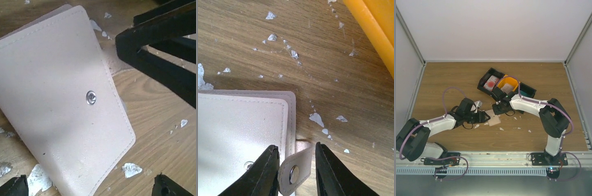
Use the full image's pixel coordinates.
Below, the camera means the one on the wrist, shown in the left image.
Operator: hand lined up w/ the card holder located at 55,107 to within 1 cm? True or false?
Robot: false
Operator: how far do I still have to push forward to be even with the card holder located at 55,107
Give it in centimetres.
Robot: 4.1 cm more.
